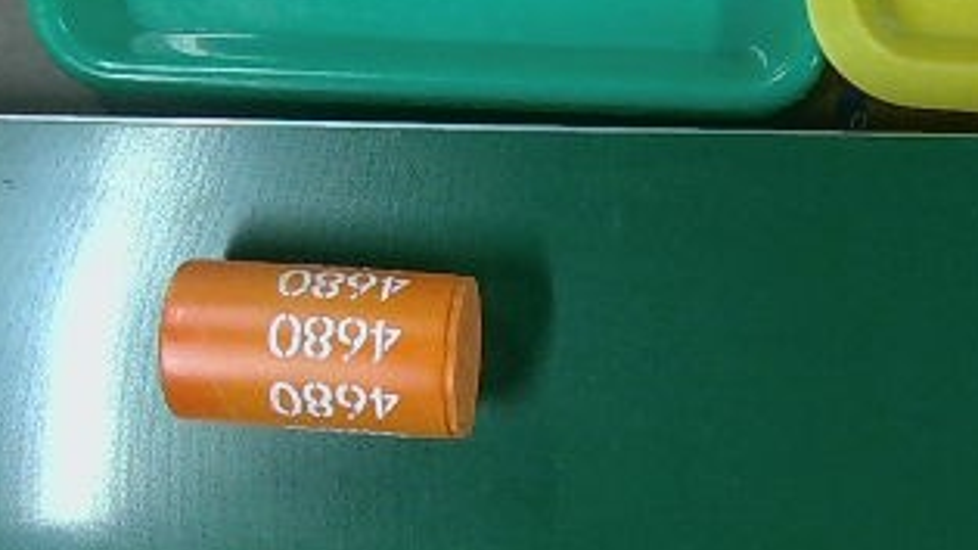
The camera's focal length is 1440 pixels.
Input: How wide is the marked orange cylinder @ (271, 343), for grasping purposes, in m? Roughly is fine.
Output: roughly 0.04 m
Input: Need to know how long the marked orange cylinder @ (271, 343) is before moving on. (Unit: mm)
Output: roughly 86 mm
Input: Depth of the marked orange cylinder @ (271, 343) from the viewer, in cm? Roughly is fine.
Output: roughly 39 cm
